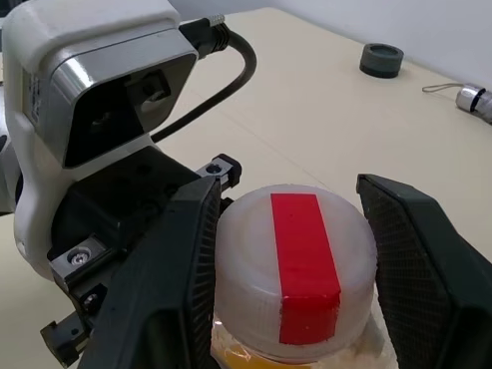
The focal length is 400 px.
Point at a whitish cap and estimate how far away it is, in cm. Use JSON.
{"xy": [296, 255], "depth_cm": 8.1}
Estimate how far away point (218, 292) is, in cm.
8.6
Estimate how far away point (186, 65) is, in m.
0.128
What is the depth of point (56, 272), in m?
0.124
